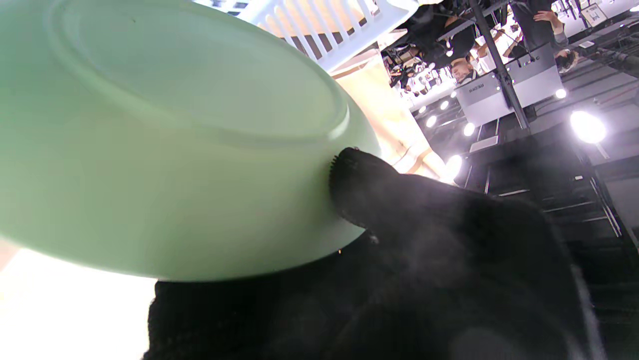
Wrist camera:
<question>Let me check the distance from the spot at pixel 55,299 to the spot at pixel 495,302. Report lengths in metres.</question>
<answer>0.534 m</answer>
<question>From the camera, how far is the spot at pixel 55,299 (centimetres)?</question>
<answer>37.1 cm</answer>
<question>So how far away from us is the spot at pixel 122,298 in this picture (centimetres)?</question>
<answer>41.6 cm</answer>
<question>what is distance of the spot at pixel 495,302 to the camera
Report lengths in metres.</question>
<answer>0.052 m</answer>
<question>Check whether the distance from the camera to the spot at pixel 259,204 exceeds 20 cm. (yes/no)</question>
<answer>no</answer>
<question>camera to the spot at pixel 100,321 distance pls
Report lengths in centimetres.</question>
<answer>39.4 cm</answer>
